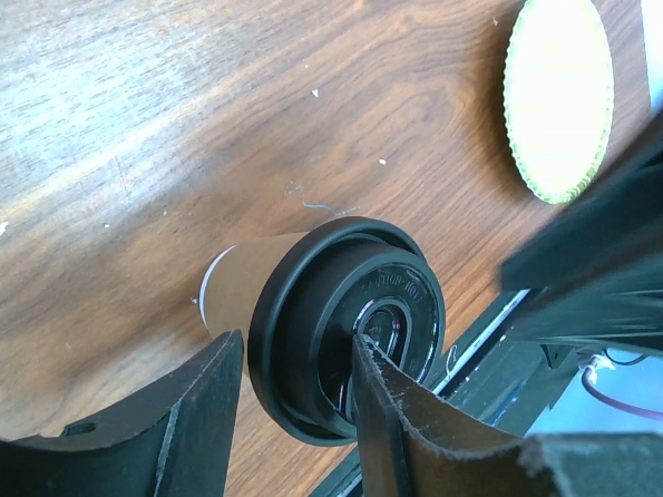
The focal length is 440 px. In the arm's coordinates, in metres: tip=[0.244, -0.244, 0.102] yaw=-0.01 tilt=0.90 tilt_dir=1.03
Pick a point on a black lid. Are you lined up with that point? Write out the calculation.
Black lid: pixel (354, 275)
Spot straight below the gripper: (295, 342)
Error right in the picture ≈ 0.016 m
Error up in the picture ≈ 0.023 m
Picture right, in the arm's axes = (cos(yaw), sin(yaw)) = (cos(-0.01), sin(-0.01)) = (1.000, -0.010)
Picture up, in the arm's axes = (-sin(yaw), cos(yaw)) = (0.010, 1.000)
Move = error right × picture right + error up × picture up = 0.016 × (1.000, -0.010) + 0.023 × (0.010, 1.000) = (0.016, 0.023) m
Goal = tip + move = (0.244, -0.244) + (0.016, 0.023) = (0.260, -0.221) m
Distance to move = √(0.016² + 0.023²) = 0.028 m
Lined up (within 0.02 m)? 0.028 ≥ 0.02, so no
